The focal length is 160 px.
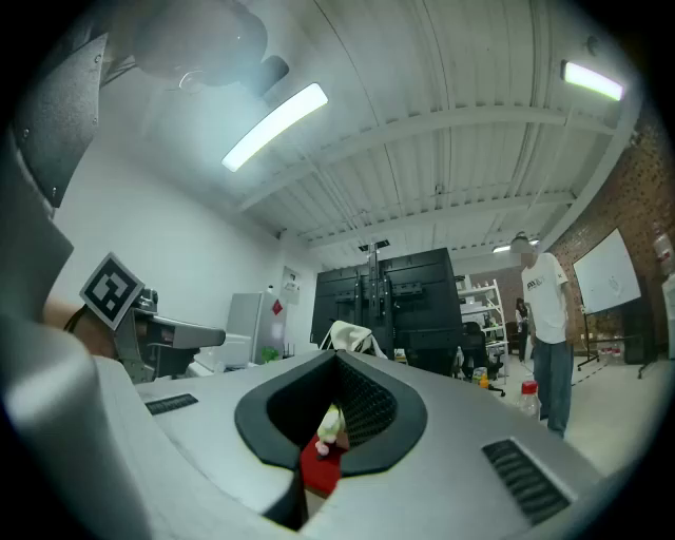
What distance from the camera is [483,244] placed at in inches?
134.00

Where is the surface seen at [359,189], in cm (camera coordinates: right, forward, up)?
(31.8, 223.7, 118.3)

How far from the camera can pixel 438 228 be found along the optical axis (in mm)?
2977

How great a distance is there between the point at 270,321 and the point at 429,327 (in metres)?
1.703

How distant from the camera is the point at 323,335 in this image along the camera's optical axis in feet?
4.460

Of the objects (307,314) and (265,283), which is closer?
(265,283)

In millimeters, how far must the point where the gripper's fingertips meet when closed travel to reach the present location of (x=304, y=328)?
3137

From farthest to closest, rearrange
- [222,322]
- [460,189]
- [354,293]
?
[460,189] → [222,322] → [354,293]

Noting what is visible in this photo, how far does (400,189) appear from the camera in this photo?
218.9 cm

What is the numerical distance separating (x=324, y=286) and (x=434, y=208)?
239.2cm

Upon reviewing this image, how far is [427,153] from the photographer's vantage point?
160.6 cm

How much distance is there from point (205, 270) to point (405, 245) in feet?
12.736

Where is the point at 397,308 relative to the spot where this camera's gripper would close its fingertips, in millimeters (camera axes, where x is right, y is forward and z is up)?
(439, 998, -244)

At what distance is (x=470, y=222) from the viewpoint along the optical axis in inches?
105.79

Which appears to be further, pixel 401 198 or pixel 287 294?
pixel 287 294

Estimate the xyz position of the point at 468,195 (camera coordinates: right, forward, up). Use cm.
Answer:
(220.7, 210.2, 122.2)

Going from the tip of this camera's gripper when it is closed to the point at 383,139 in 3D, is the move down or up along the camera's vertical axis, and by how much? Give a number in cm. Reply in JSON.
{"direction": "up", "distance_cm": 139.9}

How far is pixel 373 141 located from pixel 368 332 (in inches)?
71.39

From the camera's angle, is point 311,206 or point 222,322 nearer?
point 222,322

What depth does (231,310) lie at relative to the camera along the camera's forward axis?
6.043 feet

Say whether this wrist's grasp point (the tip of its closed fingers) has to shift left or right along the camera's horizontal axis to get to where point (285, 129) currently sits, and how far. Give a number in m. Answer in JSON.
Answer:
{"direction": "left", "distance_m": 0.447}

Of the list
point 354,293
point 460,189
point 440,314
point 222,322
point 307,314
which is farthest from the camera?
point 307,314

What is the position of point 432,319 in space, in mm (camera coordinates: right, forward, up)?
(639, 953, -345)

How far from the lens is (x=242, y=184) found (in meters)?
2.051

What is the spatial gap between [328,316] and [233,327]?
129.8 cm

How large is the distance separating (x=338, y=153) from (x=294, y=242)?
80.02 inches

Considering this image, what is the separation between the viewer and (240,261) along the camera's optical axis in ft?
7.310
